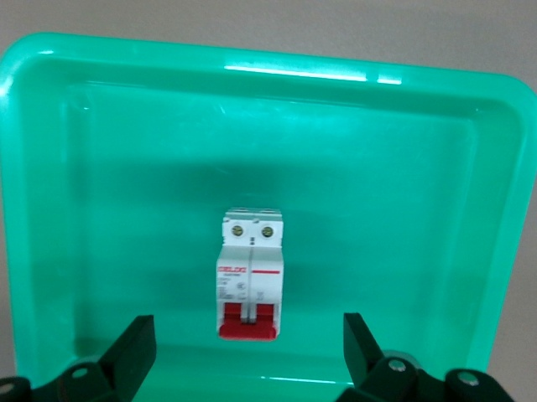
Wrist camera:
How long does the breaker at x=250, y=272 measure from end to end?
0.077m
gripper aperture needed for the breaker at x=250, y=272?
0.036m
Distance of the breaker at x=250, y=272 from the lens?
0.177m
